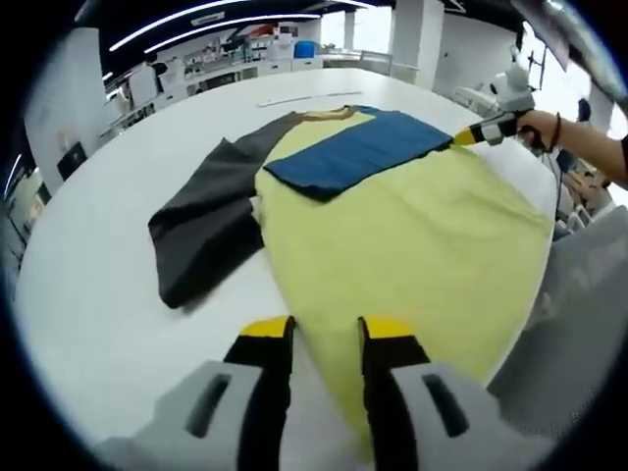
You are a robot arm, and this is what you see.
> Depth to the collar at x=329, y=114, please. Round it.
34cm.
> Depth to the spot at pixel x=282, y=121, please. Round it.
32cm.
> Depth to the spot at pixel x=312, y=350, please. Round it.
11cm.
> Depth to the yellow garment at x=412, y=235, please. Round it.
17cm.
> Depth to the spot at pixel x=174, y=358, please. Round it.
10cm.
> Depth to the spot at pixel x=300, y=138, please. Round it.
27cm.
